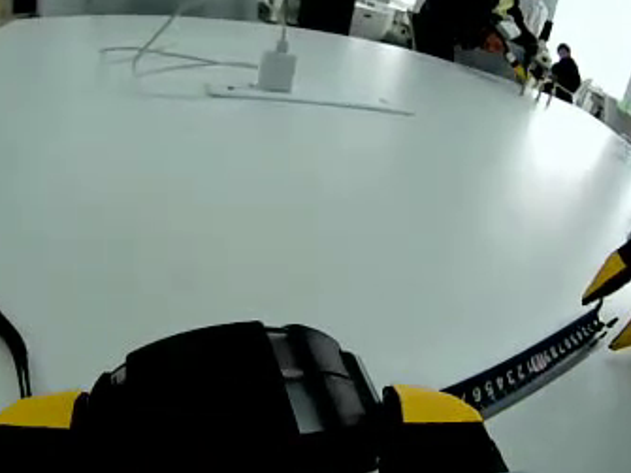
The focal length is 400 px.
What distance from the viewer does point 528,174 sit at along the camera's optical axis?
51.0 cm

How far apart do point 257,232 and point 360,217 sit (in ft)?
0.289

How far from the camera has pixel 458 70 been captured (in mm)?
1112

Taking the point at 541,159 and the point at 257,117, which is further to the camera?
the point at 541,159

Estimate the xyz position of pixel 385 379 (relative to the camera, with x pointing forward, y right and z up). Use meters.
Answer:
(0.196, 0.038, -0.074)

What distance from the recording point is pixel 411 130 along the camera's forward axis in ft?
1.655

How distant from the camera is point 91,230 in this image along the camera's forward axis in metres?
0.220

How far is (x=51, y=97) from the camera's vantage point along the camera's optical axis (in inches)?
14.06

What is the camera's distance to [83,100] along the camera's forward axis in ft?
1.193

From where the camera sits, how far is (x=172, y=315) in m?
0.193

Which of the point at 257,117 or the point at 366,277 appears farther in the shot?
the point at 257,117

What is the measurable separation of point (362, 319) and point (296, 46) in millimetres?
713

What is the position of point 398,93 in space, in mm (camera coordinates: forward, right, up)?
(653, 150, 244)

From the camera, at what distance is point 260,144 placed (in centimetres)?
36.6

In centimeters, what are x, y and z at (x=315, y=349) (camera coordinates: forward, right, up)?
(9.3, 0.1, -2.7)

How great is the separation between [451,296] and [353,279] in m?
0.072

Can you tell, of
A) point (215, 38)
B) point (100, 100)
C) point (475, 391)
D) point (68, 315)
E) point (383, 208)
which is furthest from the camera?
point (215, 38)

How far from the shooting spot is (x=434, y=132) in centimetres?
52.6

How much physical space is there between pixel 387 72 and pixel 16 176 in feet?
2.375

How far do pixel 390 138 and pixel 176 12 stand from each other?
32.24 inches

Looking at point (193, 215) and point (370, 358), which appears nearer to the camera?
point (370, 358)

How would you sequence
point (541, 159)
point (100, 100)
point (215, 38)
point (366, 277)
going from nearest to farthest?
point (366, 277) < point (100, 100) < point (541, 159) < point (215, 38)

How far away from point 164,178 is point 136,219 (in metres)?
0.055
